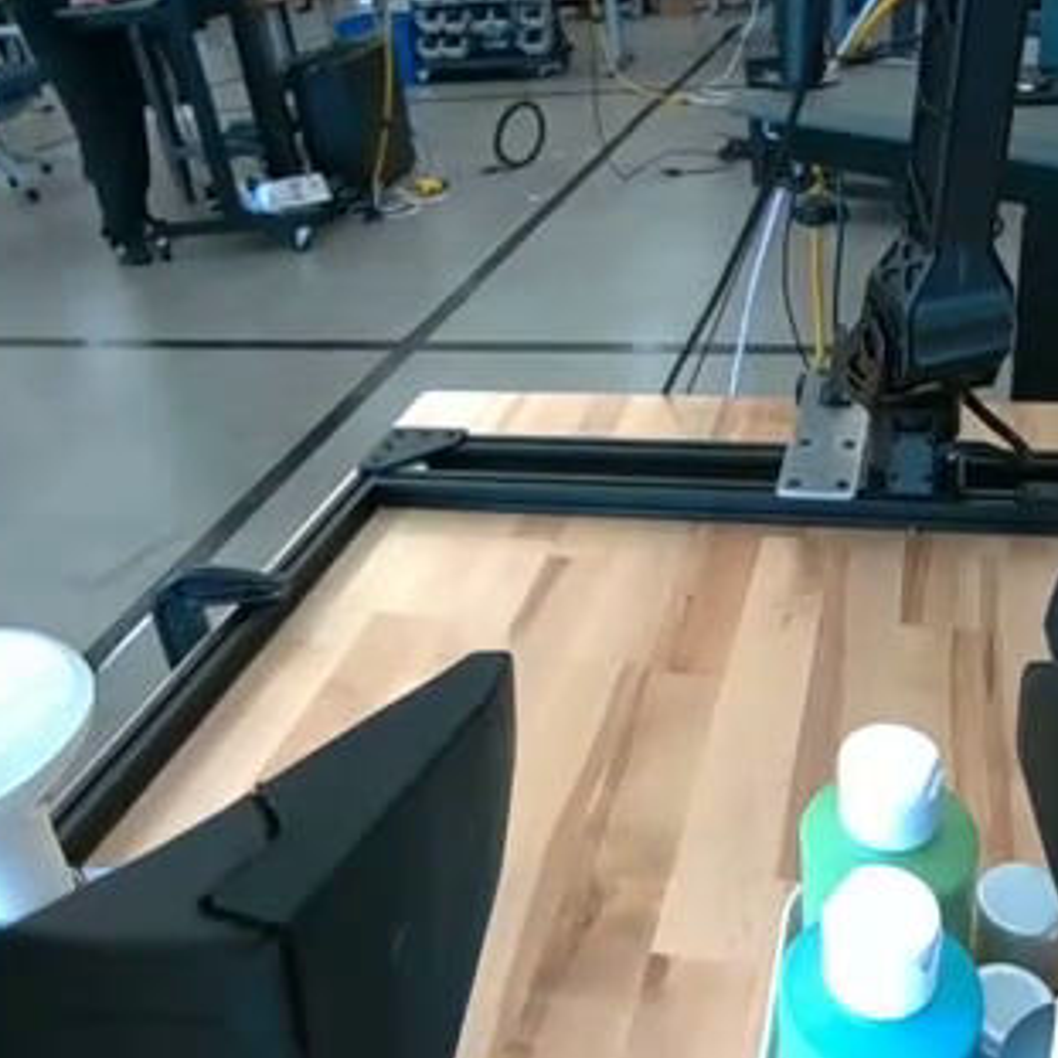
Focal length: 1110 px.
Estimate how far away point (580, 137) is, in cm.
509.3
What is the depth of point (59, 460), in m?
2.78
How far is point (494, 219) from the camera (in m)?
4.20
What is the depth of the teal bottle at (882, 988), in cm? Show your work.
Physical size: about 4.7 cm
Edge pixels: (780, 988), (978, 988)
Apparent size = 978 - 780 = 198 px
Depth = focal length * physical size / apparent size = 1110 * 4.7 / 198 = 26.3 cm
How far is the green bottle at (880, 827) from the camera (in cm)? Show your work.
Physical size: about 5.0 cm
Edge pixels: (800, 820), (977, 836)
Apparent size = sqrt((977 - 800)^2 + (836 - 820)^2) = 178 px
Depth = focal length * physical size / apparent size = 1110 * 5.0 / 178 = 31.2 cm
